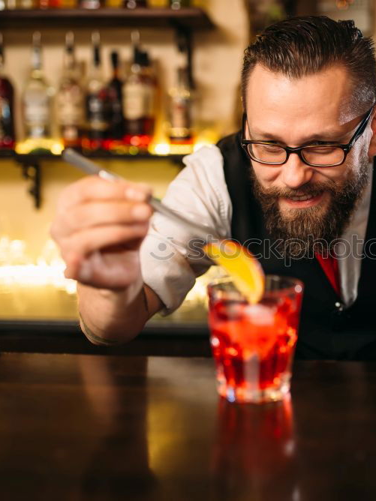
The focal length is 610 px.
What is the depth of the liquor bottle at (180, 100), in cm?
245.5
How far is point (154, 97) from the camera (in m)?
2.473
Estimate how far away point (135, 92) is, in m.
2.402
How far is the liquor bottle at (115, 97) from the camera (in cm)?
242.8
